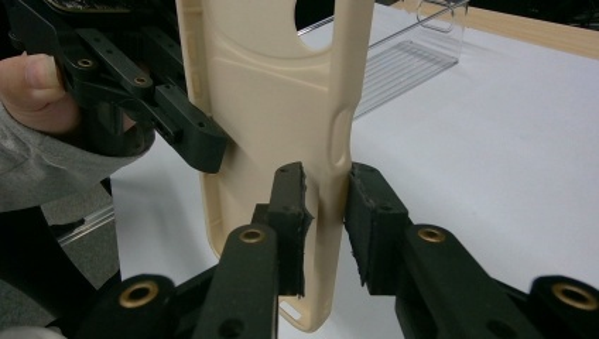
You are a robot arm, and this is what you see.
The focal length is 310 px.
estimated depth of the phone case @ (276,141) = 11.9 centimetres
estimated depth of the point at (365,139) = 30.7 centimetres
estimated depth of the point at (319,69) = 8.4 centimetres
estimated depth of the point at (558,30) = 38.7 centimetres
estimated depth of the point at (163,23) = 17.9 centimetres
estimated depth of the point at (562,68) = 31.2 centimetres
distance from camera to the point at (290,62) = 9.0 centimetres
